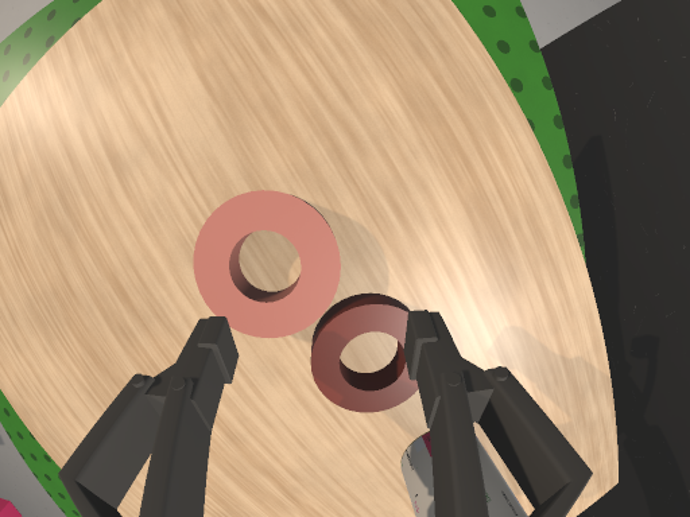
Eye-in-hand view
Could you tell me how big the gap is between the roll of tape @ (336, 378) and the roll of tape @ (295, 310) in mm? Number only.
5
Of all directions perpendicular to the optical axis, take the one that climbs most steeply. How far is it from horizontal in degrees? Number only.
10
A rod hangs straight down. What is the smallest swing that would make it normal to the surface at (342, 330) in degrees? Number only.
0
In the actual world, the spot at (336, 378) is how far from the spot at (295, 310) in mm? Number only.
39
